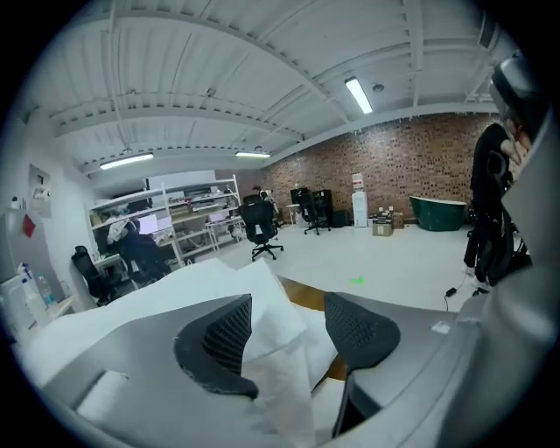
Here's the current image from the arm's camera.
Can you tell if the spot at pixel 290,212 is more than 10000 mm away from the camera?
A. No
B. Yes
A.
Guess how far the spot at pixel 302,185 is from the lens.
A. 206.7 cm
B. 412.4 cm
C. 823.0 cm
B.
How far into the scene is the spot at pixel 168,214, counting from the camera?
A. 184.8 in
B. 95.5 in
B.
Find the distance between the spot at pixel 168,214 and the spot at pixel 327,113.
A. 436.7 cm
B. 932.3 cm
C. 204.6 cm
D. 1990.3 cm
A.
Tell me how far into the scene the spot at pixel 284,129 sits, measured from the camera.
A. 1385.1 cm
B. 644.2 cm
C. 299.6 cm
C.
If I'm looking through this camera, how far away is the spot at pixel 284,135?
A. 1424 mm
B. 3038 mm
B.
